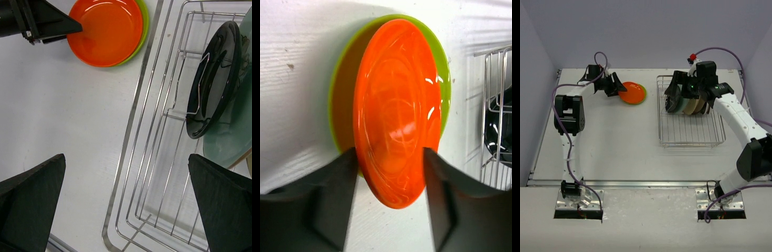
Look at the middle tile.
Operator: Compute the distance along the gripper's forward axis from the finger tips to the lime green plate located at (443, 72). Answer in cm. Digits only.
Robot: 10.2
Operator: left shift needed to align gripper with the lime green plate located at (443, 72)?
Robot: No.
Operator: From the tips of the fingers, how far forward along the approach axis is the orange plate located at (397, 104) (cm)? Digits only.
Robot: 3.6
